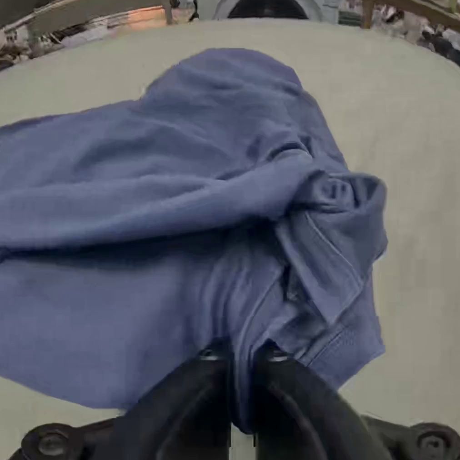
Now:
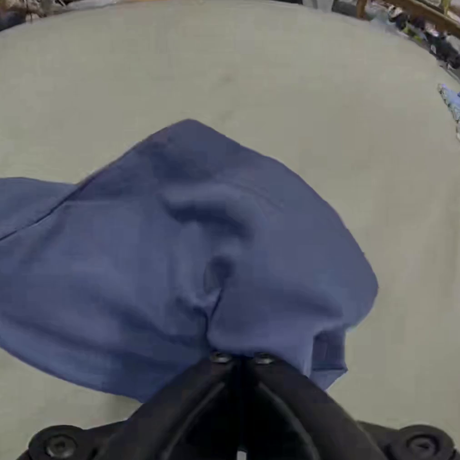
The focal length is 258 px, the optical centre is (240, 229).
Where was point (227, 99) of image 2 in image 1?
hidden
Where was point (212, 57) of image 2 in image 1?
hidden
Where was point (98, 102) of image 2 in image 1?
hidden
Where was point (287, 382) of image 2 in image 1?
on the gripper
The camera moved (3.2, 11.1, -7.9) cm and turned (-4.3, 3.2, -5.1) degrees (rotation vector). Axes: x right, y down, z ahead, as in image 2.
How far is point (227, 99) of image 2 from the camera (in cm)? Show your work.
Match in image 1: hidden, so can't triangulate
Estimated depth ≈ 23.2 cm
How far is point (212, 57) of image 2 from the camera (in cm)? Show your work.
Match in image 1: hidden, so can't triangulate
Estimated depth ≈ 28.7 cm
